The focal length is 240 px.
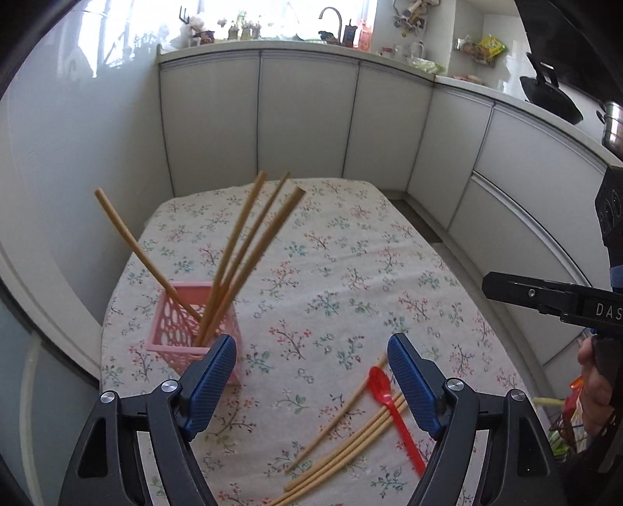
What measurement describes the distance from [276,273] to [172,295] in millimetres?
195

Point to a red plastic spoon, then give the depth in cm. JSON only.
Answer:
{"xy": [393, 412], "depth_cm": 23.3}

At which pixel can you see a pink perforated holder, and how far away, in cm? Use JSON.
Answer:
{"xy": [182, 331], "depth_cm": 24.1}

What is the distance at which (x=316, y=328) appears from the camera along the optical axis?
0.315 meters

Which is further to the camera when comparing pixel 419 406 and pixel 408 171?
pixel 408 171

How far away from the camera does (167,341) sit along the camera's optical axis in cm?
19.8

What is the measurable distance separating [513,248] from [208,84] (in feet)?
4.221

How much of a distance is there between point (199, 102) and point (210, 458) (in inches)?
41.44

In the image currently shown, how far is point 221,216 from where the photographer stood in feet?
1.578

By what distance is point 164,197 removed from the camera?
2.700 ft

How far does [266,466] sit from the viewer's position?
0.186 m

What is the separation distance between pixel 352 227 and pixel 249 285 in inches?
9.95

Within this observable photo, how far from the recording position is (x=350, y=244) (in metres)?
0.454

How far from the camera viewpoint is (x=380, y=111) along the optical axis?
87.2 centimetres

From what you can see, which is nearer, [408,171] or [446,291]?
[446,291]

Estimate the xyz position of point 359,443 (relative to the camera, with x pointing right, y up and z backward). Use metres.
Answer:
(0.051, -0.183, -0.209)

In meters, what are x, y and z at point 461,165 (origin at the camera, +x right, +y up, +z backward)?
(0.635, 0.461, -0.802)

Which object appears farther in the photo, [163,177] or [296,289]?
[163,177]

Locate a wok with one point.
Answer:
(549, 97)

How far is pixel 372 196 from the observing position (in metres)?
0.600
